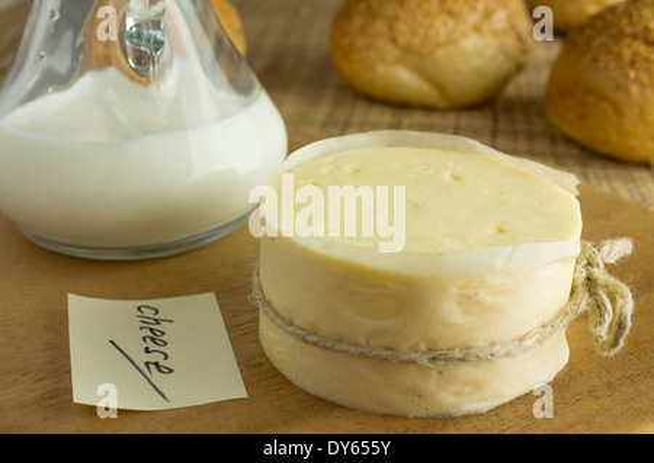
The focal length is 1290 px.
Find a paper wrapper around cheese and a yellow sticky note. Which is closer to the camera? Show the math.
Paper wrapper around cheese: at (413, 308), depth ~ 52.0 cm
Yellow sticky note: at (151, 353), depth ~ 57.4 cm
Compare the depths: 52.0 < 57.4
Closer: paper wrapper around cheese
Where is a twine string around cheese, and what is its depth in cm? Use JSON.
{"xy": [579, 302], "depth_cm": 56.4}
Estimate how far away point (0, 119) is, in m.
0.644
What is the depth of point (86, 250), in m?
0.660
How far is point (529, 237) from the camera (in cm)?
53.8
